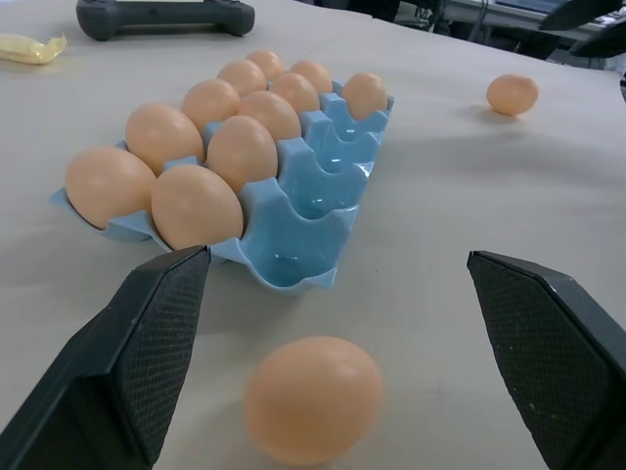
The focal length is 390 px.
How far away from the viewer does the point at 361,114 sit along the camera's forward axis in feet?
1.000

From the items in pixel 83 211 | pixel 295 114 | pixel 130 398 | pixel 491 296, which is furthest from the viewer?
pixel 295 114

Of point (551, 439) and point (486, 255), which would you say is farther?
point (486, 255)

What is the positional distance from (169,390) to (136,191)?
130 millimetres

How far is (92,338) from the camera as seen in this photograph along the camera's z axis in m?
0.061

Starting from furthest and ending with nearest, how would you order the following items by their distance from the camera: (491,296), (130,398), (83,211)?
(83,211) > (491,296) > (130,398)

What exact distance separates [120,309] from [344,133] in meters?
0.259

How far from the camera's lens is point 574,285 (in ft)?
0.235

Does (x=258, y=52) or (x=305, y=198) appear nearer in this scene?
(x=305, y=198)

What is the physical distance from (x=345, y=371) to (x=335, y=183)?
124mm

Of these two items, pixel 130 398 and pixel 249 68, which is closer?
pixel 130 398

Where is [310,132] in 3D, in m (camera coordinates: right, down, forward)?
(-0.001, -0.067, 0.249)

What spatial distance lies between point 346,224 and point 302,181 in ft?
0.151

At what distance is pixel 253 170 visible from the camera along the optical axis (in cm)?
19.5

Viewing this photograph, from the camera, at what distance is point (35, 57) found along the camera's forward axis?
1.270 feet

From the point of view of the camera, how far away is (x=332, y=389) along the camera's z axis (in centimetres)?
12.1

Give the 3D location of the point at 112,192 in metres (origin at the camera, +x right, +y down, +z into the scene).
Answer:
(-0.091, -0.020, 0.175)

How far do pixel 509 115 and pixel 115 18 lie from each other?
46.4 cm

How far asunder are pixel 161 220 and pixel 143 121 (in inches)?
2.42

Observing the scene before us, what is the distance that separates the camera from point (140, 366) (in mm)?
63

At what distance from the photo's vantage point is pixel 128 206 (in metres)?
0.179

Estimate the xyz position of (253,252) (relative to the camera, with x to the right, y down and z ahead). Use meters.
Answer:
(-0.028, 0.007, 0.185)

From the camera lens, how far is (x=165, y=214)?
0.170 m
